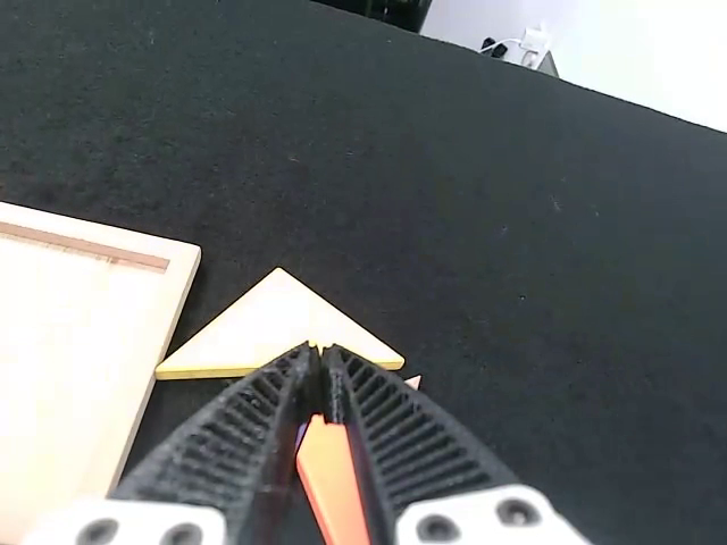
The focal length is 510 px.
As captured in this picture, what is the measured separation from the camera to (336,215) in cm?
25.5

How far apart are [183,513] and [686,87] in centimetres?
105.8

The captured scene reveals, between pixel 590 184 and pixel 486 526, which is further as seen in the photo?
pixel 590 184

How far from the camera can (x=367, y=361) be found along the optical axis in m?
0.13

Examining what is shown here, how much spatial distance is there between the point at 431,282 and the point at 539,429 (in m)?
0.08

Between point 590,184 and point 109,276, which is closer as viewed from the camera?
point 109,276

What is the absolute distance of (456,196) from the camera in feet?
0.92

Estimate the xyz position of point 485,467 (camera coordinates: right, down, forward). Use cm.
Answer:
(2.2, 3.4, 8.7)

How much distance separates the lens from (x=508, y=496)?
0.257 ft

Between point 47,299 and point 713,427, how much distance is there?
11.37 inches

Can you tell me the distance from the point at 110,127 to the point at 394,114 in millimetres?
155

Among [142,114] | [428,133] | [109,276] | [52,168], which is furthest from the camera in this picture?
[428,133]

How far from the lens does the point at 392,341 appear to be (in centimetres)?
22.1

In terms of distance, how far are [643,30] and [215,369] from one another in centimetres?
104.5

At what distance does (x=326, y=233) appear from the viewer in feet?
0.81

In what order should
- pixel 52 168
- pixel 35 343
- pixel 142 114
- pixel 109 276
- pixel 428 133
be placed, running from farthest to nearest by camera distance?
pixel 428 133, pixel 142 114, pixel 52 168, pixel 109 276, pixel 35 343

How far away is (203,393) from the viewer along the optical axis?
0.19 meters

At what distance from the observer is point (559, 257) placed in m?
0.27

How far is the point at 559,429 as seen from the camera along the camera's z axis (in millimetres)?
215

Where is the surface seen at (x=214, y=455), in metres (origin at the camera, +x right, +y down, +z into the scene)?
(-0.025, 0.033, 0.090)

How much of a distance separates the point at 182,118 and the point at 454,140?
0.507 feet

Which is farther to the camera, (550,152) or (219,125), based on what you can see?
(550,152)

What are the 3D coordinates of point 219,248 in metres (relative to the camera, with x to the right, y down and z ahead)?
(-0.060, -0.008, 0.227)
